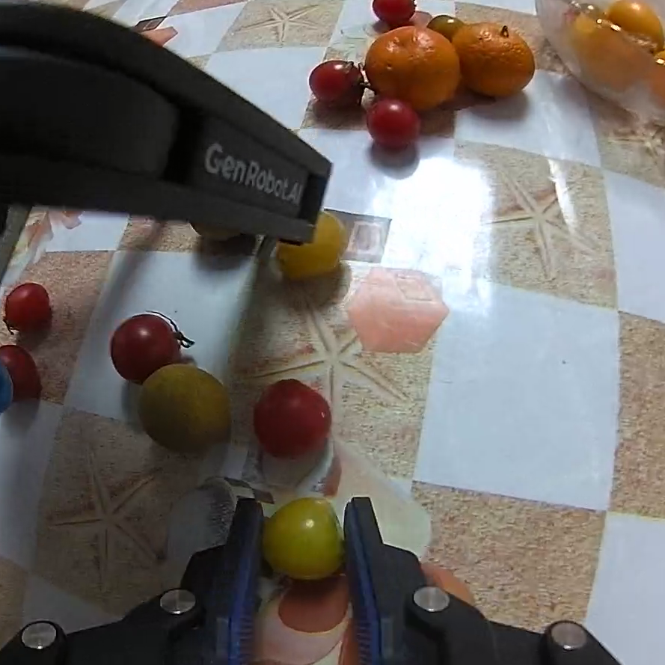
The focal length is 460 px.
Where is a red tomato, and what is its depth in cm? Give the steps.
Position in the image: (293, 419)
Endpoints: (253, 418), (331, 418)
Size in pixels = 331 - 253 = 78 px
Actual size ≈ 2.1 cm
Depth = focal length · actual size / size in pixels = 460 · 2.1 / 78 = 12.4 cm
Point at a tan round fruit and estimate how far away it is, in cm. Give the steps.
Position in the image: (185, 402)
Endpoints: (138, 408), (230, 408)
Size in pixels = 230 - 138 = 92 px
Actual size ≈ 2.6 cm
Depth = focal length · actual size / size in pixels = 460 · 2.6 / 92 = 13.0 cm
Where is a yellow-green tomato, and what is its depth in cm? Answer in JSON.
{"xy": [301, 537], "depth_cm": 11.2}
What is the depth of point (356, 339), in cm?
14.0
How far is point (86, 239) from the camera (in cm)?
17.5
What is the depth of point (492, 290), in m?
0.14
